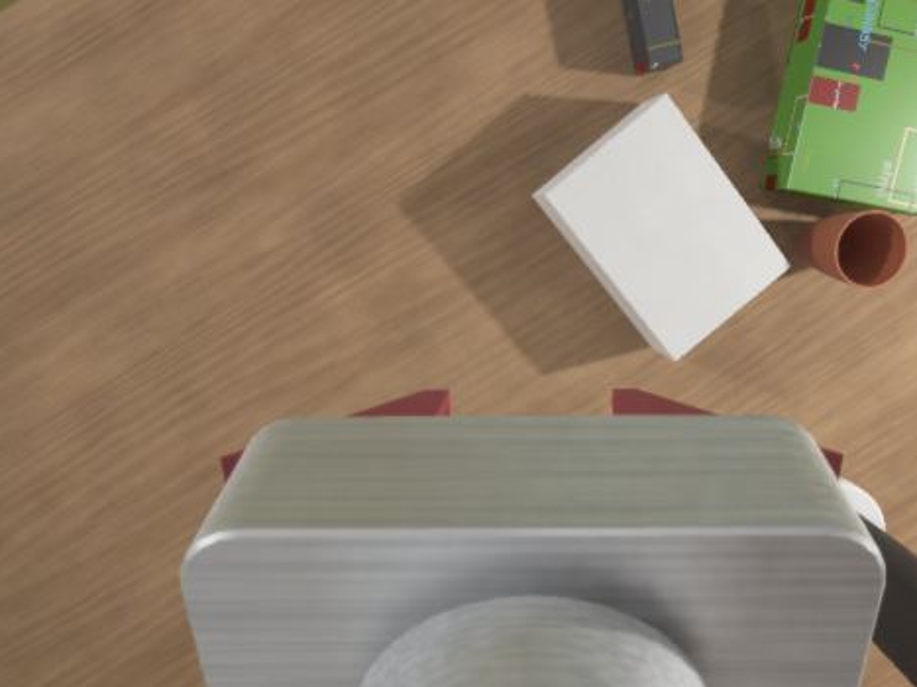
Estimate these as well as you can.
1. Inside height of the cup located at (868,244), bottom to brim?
6.8 cm.
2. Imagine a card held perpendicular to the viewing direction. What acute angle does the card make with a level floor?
10 deg.
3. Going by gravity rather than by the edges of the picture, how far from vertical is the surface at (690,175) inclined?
90 deg.
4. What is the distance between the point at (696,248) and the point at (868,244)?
12.8 cm.
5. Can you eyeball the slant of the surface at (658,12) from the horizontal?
0 deg.
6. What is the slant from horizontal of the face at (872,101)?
0 deg.
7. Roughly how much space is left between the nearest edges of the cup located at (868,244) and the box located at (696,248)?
2.1 cm.
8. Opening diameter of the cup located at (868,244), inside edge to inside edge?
4.6 cm.
